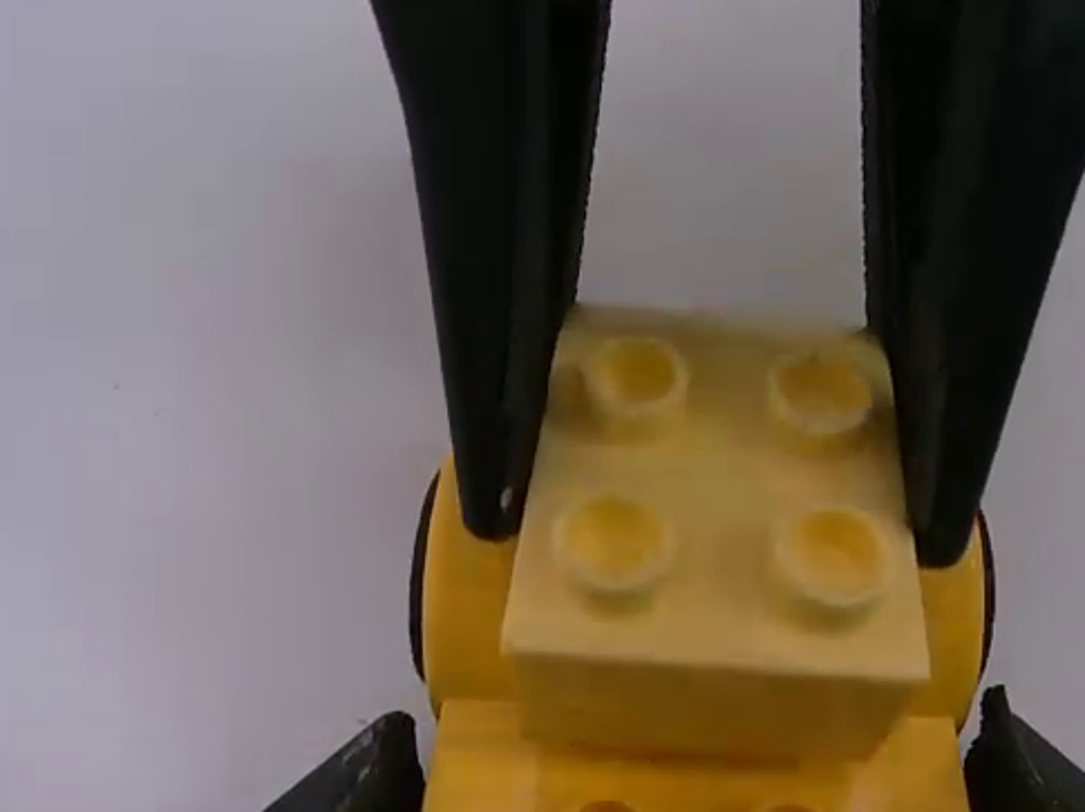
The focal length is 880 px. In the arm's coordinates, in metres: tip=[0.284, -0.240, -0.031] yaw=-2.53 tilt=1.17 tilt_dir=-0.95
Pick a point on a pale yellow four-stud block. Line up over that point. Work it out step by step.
Pale yellow four-stud block: pixel (712, 495)
Spot straight below the gripper: (679, 768)
Offset right in the image ≈ 0.004 m
Offset up in the image ≈ 0.012 m
Image right, in the arm's axes = (cos(yaw), sin(yaw)) = (cos(-2.53), sin(-2.53)) = (-0.819, -0.574)
Image up, in the arm's axes = (-sin(yaw), cos(yaw)) = (0.574, -0.819)
Move = offset right · image right + offset up · image up = 0.004 · (-0.819, -0.574) + 0.012 · (0.574, -0.819) = (0.004, -0.012) m
New position = tip + move = (0.284, -0.240) + (0.004, -0.012) = (0.288, -0.252) m
Length of the move = √(0.004² + (-0.012)²) = 0.013 m
Lined up before the move (within 0.02 m)? 0.013 < 0.02, so yes
